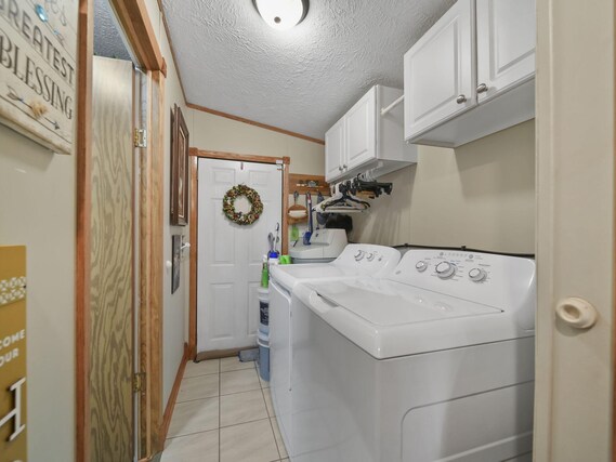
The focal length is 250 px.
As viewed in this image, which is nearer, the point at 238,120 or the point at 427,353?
the point at 427,353

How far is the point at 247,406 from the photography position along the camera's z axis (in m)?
1.80

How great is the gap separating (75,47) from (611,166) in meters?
0.99

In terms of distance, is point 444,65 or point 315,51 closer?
point 444,65

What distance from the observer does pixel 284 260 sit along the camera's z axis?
227 cm

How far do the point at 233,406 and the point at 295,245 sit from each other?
1461mm

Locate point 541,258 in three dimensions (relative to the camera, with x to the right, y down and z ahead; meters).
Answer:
(0.42, 0.05, 0.48)

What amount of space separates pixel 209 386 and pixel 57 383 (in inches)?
71.6

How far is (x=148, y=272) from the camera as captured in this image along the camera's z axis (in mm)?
1244

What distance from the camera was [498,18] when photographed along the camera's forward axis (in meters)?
0.96

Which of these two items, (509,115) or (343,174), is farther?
(343,174)

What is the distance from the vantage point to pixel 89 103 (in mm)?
553

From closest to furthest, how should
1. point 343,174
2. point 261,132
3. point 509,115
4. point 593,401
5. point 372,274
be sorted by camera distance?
point 593,401, point 509,115, point 372,274, point 343,174, point 261,132

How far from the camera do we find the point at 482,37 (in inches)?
39.9

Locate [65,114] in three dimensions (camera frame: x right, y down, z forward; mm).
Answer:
(-474, -228, 460)

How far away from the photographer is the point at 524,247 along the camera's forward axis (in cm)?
119

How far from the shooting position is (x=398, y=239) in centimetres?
195

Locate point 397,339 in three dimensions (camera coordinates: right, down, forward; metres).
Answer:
(0.22, 0.27, 0.65)

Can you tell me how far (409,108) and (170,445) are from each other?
235 centimetres

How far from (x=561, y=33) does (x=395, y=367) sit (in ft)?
2.40

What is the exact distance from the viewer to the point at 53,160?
475 millimetres

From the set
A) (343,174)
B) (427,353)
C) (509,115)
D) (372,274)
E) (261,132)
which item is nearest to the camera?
(427,353)

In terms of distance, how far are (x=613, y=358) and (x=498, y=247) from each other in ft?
3.34
